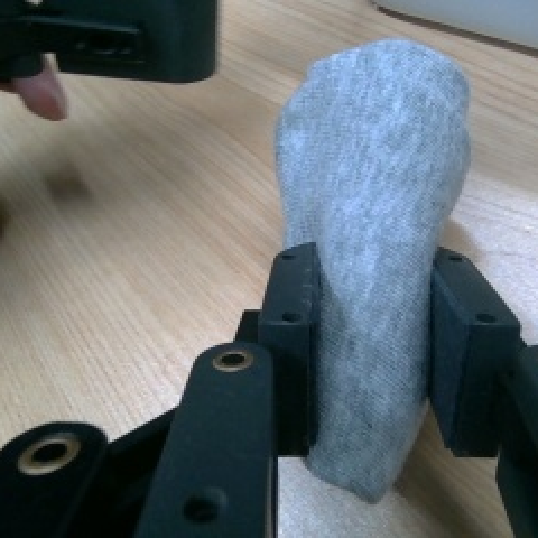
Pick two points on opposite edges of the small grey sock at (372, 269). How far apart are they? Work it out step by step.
Real size ~ 8.3 cm
Edge pixels: (372, 43), (372, 501)
Apparent size = 501 - 43 = 458 px
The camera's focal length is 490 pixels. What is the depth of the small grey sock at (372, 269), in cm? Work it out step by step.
Distance from the camera = focal length * real size / apparent size = 490 * 8.3 / 458 = 8.9 cm
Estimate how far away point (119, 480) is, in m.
0.062
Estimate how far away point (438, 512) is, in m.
0.099
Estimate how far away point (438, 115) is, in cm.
8.8
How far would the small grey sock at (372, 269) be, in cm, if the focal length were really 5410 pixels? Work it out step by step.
Distance from the camera = focal length * real size / apparent size = 5410 * 8.3 / 458 = 98.0 cm
